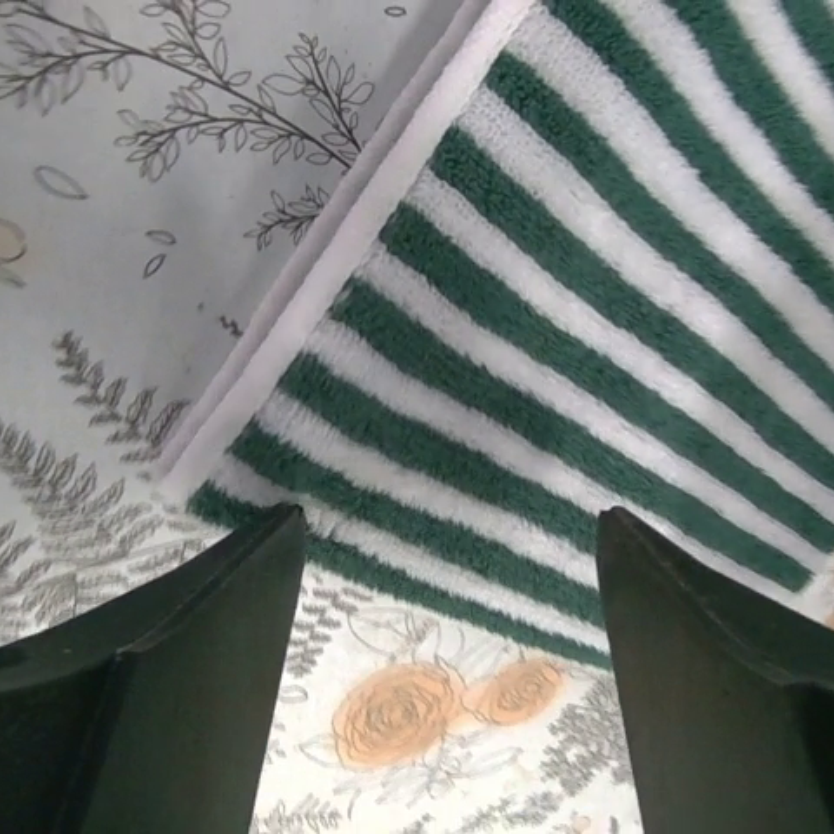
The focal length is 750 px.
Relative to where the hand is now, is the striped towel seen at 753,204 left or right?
right

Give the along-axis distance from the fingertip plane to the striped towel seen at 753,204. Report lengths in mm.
80

